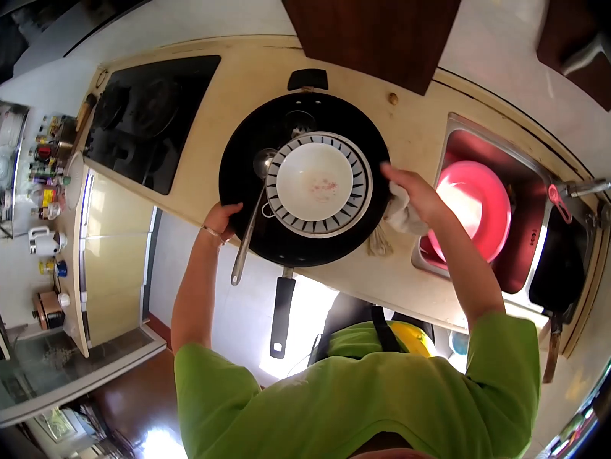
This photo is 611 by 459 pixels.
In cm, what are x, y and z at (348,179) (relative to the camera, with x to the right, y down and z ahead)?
(6.7, -7.7, 35.6)

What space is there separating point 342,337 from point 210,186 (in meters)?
0.474

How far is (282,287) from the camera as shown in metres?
0.421

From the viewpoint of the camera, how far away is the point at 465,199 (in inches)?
23.20

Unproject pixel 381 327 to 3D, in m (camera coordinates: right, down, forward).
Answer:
(0.168, 0.215, 0.468)

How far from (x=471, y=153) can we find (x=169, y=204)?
85.3 cm

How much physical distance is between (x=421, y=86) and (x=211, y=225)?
0.518 metres

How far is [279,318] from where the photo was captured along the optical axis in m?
0.416

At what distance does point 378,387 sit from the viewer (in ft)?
0.741

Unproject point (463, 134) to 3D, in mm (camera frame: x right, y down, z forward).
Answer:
(424, -247, 485)

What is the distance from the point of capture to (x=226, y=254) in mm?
1397

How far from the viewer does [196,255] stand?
37.9 cm

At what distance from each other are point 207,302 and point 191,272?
5.8cm

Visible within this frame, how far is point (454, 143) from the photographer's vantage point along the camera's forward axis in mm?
512

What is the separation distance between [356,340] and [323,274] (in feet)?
0.510

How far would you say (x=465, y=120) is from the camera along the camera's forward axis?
0.411 metres

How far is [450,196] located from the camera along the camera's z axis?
594 millimetres

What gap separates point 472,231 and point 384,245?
409mm
